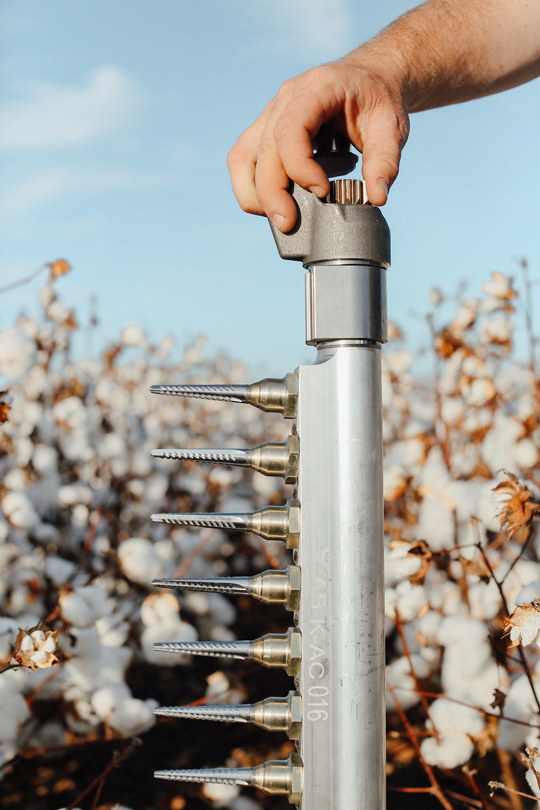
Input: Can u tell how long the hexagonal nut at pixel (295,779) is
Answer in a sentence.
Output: It's about 3.2 cm long.
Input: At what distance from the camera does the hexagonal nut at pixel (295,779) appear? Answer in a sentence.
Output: The depth is 67.6 cm.
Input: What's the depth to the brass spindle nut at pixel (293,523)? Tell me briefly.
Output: Looks like 67.9 cm.
